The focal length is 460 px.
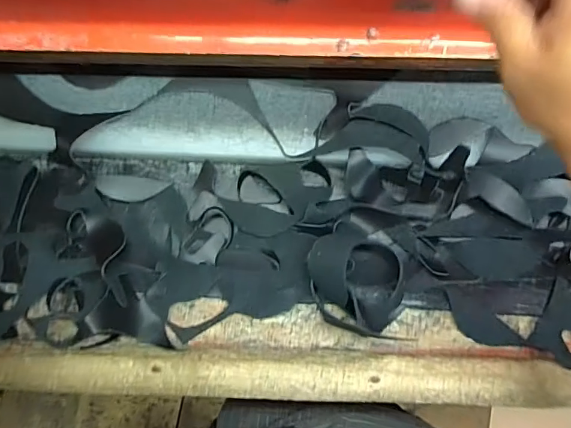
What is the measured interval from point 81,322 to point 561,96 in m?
0.41

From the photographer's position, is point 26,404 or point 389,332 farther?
point 26,404

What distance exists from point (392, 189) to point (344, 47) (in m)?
0.16

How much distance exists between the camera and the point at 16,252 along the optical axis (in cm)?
48.2

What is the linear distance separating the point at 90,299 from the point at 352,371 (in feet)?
0.85

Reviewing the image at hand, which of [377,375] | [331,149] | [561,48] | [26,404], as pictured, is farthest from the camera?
[26,404]

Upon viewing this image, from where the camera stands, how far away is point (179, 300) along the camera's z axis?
0.47 meters

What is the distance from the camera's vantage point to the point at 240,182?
50.0 cm

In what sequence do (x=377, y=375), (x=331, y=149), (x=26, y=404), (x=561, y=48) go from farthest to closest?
(x=26, y=404) → (x=331, y=149) → (x=377, y=375) → (x=561, y=48)

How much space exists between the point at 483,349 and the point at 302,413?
0.25 m

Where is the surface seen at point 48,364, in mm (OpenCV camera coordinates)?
(-219, 139, 428)

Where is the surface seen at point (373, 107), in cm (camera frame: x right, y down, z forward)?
(9.1, -10.9, 47.5)

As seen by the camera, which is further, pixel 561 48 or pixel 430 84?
pixel 430 84

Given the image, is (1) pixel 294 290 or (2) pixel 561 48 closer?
(2) pixel 561 48

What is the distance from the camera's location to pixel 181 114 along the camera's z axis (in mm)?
479

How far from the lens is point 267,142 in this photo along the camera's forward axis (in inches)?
18.58

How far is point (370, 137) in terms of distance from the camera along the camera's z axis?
0.46 m

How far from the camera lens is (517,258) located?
0.48 metres

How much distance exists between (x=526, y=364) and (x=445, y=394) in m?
0.08

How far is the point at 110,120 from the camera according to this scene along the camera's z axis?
472mm

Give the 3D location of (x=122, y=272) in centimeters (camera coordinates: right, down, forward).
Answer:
(-16.4, 5.9, 46.5)

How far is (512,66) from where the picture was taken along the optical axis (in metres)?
0.25

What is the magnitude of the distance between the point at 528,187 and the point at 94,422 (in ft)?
4.12
